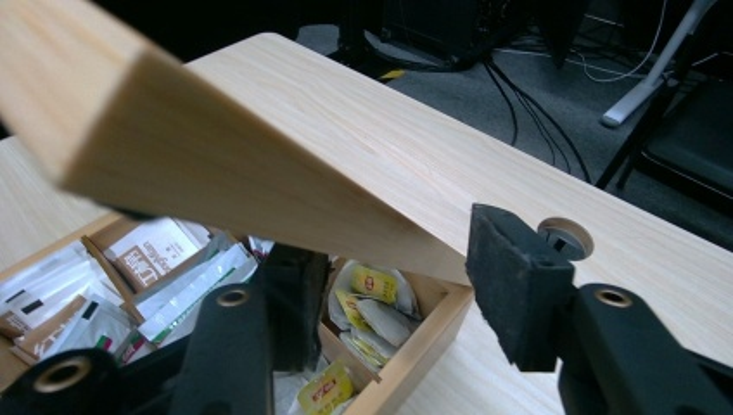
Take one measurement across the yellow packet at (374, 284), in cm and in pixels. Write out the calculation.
Real size ≈ 3.2 cm
Edges: (353, 277), (397, 292)
Apparent size = √((397 − 353)² + (292 − 277)²) = 46 px
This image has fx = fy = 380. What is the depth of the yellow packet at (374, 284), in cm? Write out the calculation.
Distance from the camera = focal length × real size ÷ apparent size = 380 × 3.2 ÷ 46 = 26.4 cm
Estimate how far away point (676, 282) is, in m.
0.315
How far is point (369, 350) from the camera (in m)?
0.232
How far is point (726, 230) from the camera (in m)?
1.138
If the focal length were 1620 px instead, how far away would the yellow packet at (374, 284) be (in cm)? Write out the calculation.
Distance from the camera = focal length × real size ÷ apparent size = 1620 × 3.2 ÷ 46 = 112.7 cm
